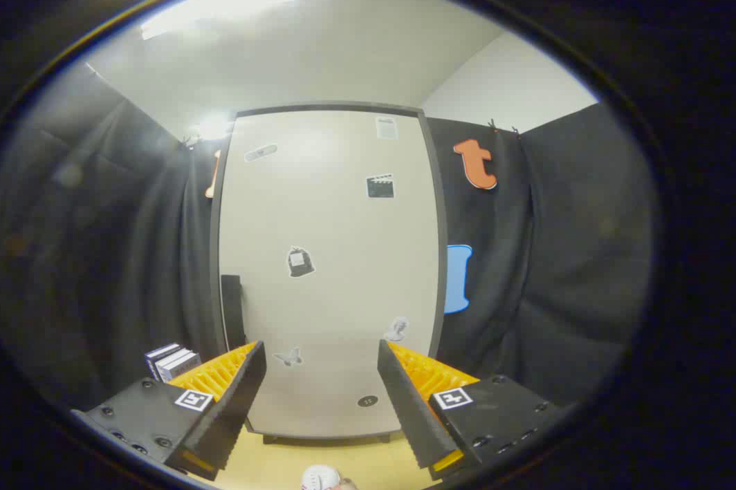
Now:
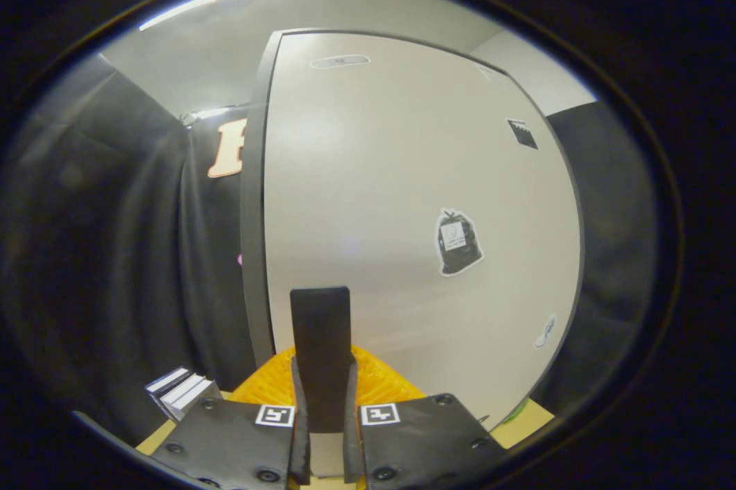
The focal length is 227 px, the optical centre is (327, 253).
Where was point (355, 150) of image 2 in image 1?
[255, 218]
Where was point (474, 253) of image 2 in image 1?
[309, 268]
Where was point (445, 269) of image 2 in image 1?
[291, 274]
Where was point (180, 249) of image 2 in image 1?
[182, 252]
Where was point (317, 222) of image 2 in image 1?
[237, 251]
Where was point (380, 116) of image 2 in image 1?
[270, 197]
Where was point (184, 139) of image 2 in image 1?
[187, 159]
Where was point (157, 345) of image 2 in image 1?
[156, 327]
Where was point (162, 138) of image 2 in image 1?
[168, 158]
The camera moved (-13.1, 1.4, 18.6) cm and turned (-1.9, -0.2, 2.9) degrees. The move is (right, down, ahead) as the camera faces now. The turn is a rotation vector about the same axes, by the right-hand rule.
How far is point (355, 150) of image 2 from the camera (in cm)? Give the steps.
In image 1: (255, 218)
Lens distortion: too large to triangulate
Depth ≈ 13.9 cm
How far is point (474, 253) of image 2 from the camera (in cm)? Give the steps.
In image 1: (309, 268)
Lens distortion: too large to triangulate
Depth ≈ 14.1 cm
